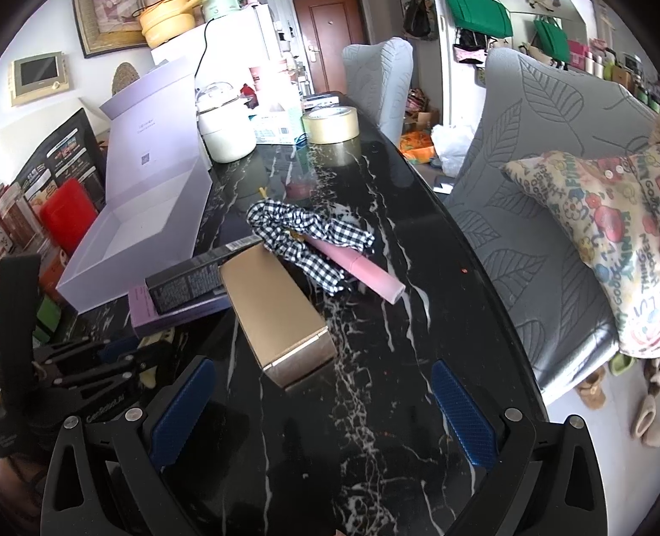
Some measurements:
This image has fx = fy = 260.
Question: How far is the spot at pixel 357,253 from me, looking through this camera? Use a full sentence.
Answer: Relative to the camera, the spot at pixel 357,253 sits at a depth of 19.4 cm.

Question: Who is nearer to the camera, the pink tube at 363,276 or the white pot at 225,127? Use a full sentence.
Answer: In the depth comparison of the pink tube at 363,276 and the white pot at 225,127, the closer one is the pink tube.

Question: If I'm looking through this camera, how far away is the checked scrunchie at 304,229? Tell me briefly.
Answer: The depth of the checked scrunchie at 304,229 is 19.1 cm.

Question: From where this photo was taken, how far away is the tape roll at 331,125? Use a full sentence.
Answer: From where the picture was taken, the tape roll at 331,125 is about 41.1 cm away.

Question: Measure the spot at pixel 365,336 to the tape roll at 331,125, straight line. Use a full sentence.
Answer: The distance from the spot at pixel 365,336 to the tape roll at 331,125 is 38.0 cm.

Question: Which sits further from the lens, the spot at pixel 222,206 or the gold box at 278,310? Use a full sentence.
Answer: Ranking the gold box at 278,310 and the spot at pixel 222,206 by depth, the farther comes out as the spot at pixel 222,206.

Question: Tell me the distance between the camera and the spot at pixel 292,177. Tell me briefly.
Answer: The spot at pixel 292,177 sits 35.8 cm from the camera.

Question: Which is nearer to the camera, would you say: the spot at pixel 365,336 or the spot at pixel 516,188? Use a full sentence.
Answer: Depth-wise, of the spot at pixel 365,336 and the spot at pixel 516,188, the nearer is the spot at pixel 365,336.

